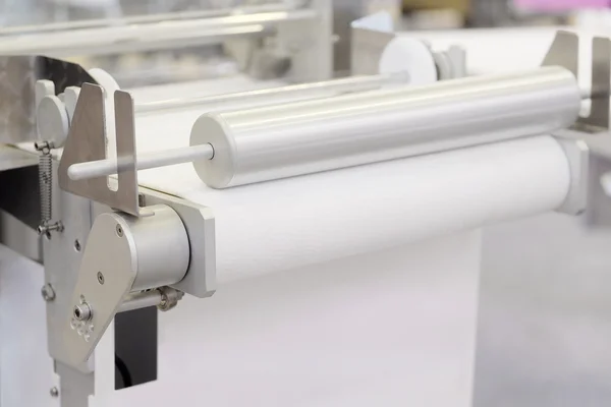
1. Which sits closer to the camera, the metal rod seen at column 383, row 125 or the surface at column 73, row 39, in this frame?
The metal rod seen at column 383, row 125.
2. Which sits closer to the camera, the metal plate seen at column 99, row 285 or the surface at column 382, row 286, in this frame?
The metal plate seen at column 99, row 285.
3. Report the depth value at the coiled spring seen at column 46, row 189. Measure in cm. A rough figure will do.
146 cm.
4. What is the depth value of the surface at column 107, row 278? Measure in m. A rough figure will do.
1.32 m.
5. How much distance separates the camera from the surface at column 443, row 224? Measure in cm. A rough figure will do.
152 cm.
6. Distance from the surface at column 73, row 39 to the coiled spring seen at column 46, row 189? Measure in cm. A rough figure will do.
30 cm.
